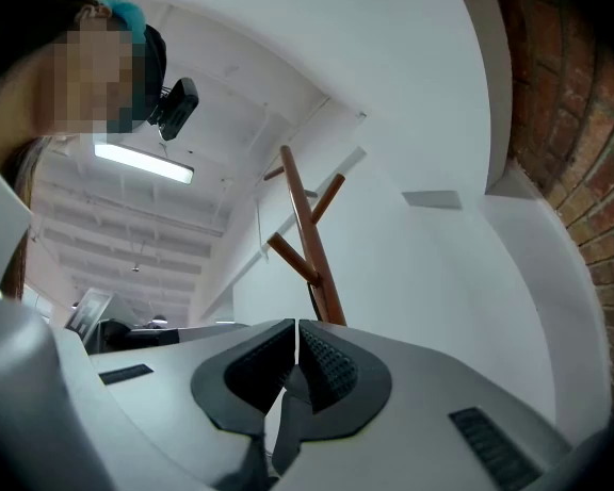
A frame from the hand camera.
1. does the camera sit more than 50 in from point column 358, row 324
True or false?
false
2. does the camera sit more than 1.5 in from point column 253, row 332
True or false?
true
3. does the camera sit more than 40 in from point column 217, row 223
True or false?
true
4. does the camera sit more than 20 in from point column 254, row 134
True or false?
true
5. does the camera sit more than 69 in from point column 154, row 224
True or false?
true
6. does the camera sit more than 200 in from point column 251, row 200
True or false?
false
